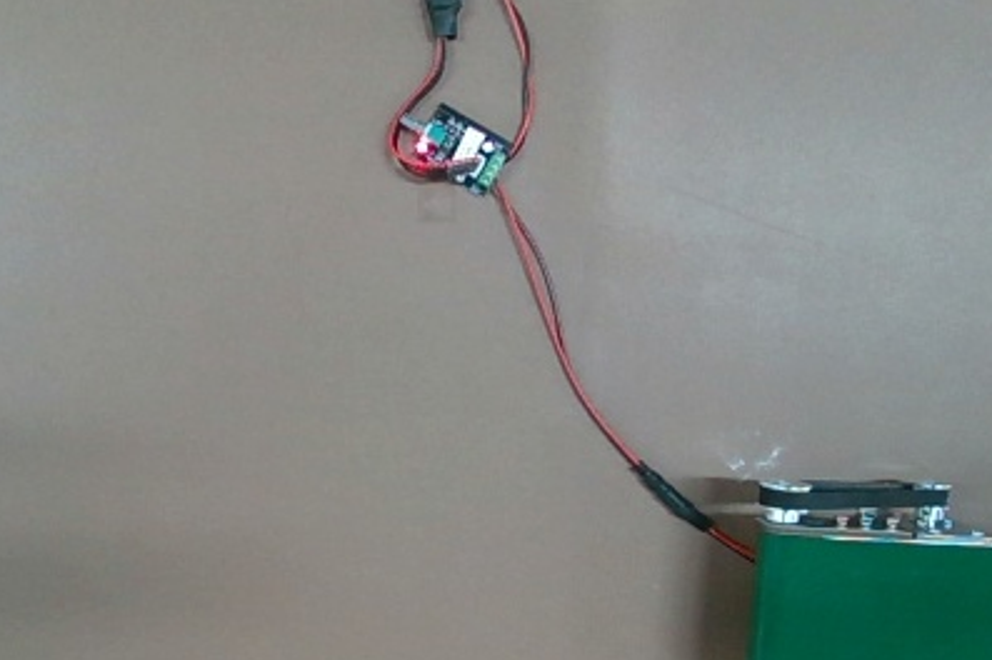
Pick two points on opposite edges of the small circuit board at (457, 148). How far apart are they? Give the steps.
Physical size ~ 5.2 cm
Endpoints: (421, 127), (499, 172)
Size in the image = sqrt((499 - 421)**2 + (172 - 127)**2) = 90 px
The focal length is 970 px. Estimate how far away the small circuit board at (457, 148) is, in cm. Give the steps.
Depth = focal length * physical size / size in the image = 970 * 5.2 / 90 = 56.0 cm
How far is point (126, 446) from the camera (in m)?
0.586
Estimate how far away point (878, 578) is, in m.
0.534
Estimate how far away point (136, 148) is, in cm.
56.7
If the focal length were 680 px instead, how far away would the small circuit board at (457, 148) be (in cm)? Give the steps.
Depth = focal length * physical size / size in the image = 680 * 5.2 / 90 = 39.3 cm
